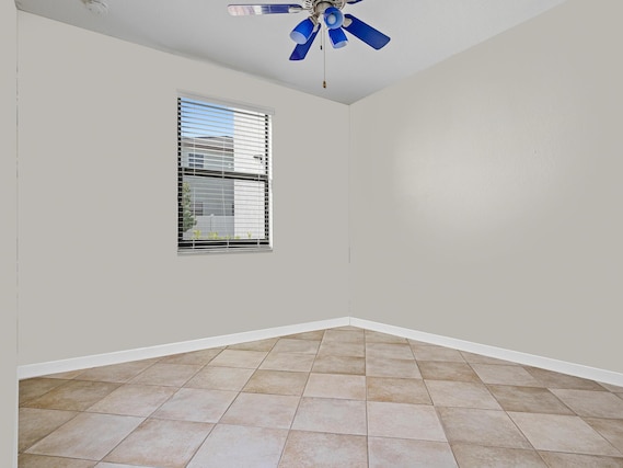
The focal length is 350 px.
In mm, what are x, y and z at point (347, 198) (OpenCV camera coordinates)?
(409, -395, 3961)

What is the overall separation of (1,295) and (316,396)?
66.9 inches

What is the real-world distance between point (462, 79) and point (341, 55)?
1073 mm

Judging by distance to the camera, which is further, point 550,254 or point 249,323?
point 249,323

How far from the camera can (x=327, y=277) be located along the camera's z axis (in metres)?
3.82

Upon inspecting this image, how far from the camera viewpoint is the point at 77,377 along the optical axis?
93.8 inches

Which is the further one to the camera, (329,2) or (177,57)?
(177,57)

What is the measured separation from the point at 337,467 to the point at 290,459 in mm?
206

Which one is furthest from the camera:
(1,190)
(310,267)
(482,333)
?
(310,267)

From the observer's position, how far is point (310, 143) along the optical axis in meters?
3.69

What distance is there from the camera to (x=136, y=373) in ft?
8.15

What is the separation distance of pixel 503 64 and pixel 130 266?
3.32 m

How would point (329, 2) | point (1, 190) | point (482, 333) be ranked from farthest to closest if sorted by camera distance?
point (482, 333) → point (329, 2) → point (1, 190)

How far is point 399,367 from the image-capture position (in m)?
2.62

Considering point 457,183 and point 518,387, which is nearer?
point 518,387

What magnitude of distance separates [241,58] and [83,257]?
2.10 meters

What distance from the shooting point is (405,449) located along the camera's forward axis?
1584 mm

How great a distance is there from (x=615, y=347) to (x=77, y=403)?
331cm

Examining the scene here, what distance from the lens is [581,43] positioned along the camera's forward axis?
237cm

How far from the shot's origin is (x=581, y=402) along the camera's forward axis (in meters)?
2.03

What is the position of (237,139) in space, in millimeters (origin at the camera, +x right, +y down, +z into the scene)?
(-700, -886, 3308)

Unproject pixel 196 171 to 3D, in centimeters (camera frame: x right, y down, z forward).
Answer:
(-100, -54, 307)

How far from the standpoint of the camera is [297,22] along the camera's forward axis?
268 cm
